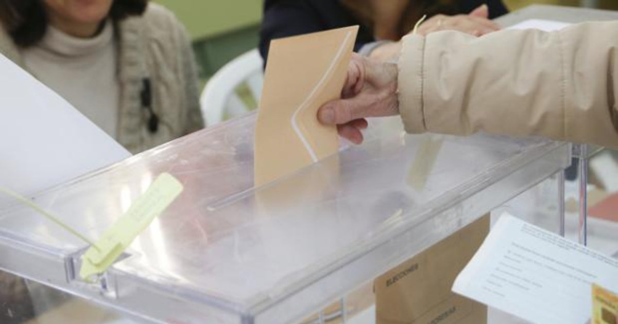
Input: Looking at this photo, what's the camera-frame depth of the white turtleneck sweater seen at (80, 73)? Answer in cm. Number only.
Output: 266.4
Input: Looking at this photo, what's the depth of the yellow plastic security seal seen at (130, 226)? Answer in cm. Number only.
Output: 145.7
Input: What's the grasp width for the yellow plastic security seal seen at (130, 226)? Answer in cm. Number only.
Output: 2.5
